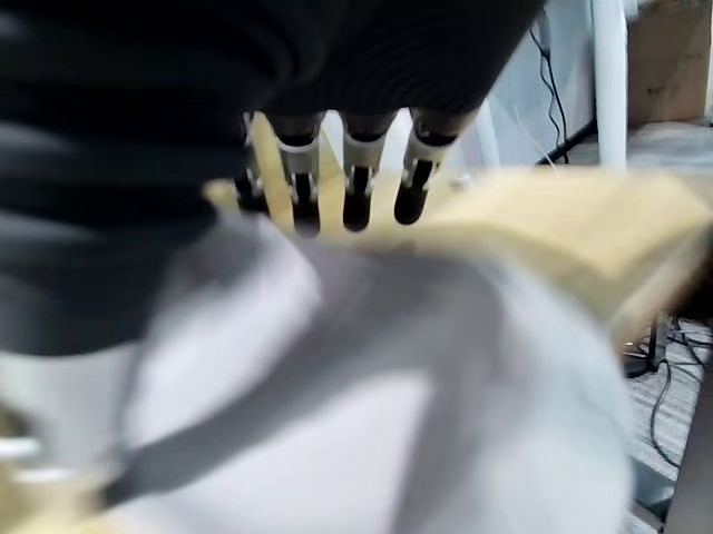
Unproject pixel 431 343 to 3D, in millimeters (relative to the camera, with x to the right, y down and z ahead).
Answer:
(32, 21, 124)

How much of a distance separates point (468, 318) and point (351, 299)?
44 mm

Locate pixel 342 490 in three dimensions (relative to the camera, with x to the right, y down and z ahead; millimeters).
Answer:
(1, 58, 100)

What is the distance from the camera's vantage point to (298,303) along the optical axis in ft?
0.444

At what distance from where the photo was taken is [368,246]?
156mm

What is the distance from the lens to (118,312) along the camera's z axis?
70mm

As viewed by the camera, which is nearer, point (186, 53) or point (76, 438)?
point (186, 53)

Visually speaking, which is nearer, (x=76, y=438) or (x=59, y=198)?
(x=59, y=198)

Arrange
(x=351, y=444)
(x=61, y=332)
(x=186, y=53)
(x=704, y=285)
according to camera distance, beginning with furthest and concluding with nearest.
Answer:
(x=704, y=285)
(x=351, y=444)
(x=61, y=332)
(x=186, y=53)

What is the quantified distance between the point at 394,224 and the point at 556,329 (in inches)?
3.85

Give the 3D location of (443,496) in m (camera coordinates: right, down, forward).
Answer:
(0.029, 0.060, 0.099)

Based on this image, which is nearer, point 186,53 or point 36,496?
point 186,53

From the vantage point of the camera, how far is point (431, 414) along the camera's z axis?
0.108 meters

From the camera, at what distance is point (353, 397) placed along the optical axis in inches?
4.45

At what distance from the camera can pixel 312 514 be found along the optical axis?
0.320 ft

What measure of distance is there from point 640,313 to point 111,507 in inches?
7.74

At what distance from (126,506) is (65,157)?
0.326ft

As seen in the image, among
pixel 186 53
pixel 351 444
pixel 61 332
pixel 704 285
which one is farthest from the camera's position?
pixel 704 285

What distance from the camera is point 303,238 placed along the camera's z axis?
15.6 cm

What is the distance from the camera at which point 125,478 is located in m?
0.103

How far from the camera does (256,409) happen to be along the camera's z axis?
0.369 ft

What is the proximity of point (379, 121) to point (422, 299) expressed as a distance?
6.6 centimetres

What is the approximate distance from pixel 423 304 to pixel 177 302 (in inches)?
3.56
